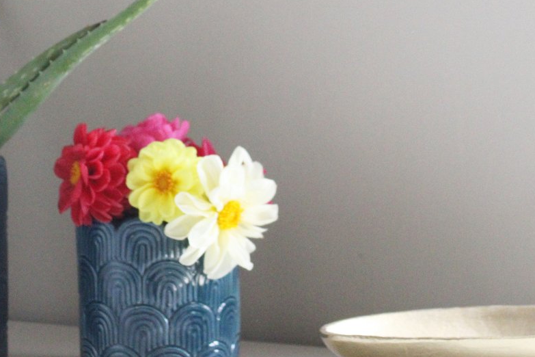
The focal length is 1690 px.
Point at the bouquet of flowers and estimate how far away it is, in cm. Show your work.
Pixel: (169, 190)
Edges: (61, 152), (274, 220)
Apparent size = sqrt((274 - 61)^2 + (220 - 152)^2) = 224 px
Actual size ≈ 15.2 cm
Depth = focal length * actual size / apparent size = 1690 * 15.2 / 224 = 114.7 cm
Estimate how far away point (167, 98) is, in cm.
136.6
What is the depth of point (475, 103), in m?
1.232
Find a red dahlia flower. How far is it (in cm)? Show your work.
Pixel: (93, 176)
Edges: (88, 225), (100, 127)
Apparent size = sqrt((100 - 88)^2 + (225 - 127)^2) = 99 px
Actual size ≈ 6.8 cm
Depth = focal length * actual size / apparent size = 1690 * 6.8 / 99 = 116.1 cm
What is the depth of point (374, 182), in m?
1.273
